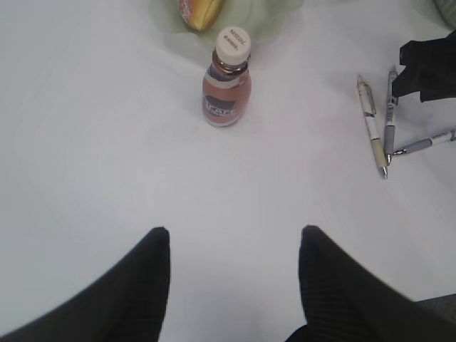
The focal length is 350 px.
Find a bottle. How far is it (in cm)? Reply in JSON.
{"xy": [226, 83], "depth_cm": 36.3}
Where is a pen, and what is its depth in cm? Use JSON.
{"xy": [365, 90], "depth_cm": 49.7}
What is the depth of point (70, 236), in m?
0.427
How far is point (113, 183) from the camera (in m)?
0.445
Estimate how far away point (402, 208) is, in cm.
46.5
